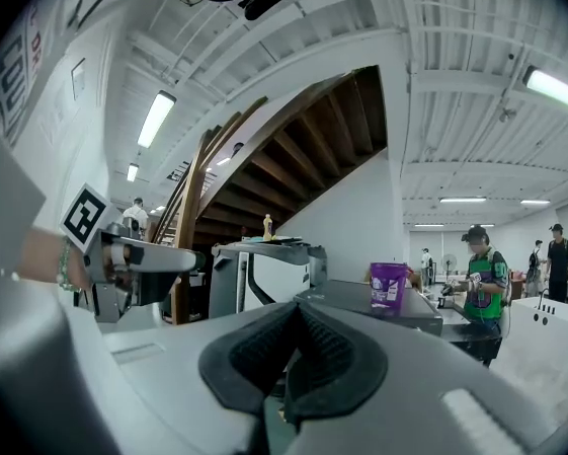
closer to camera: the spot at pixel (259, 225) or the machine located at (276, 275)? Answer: machine located at (276, 275)
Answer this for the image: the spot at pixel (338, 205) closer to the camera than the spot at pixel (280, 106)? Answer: Nope
